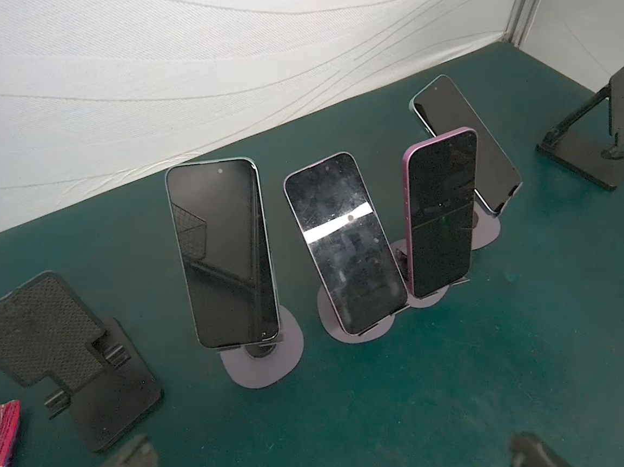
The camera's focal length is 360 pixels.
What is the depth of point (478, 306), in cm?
39.8
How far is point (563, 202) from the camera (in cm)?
48.0
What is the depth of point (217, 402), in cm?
34.7
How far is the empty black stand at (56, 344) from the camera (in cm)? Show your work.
True size ≈ 14.7 cm
Edge pixels: (4, 297), (140, 420)
Size in pixels = √((140 − 4)² + (420 − 297)²) = 183 px
Distance = focal length × true size ÷ size in pixels = 360 × 14.7 ÷ 183 = 28.9 cm
